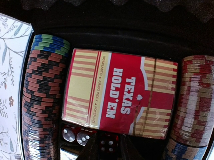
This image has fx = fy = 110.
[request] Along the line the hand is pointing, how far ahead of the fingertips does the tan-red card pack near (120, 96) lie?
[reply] 0.4 inches.
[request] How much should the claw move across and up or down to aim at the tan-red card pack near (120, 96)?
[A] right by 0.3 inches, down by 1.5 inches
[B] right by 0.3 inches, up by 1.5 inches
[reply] B
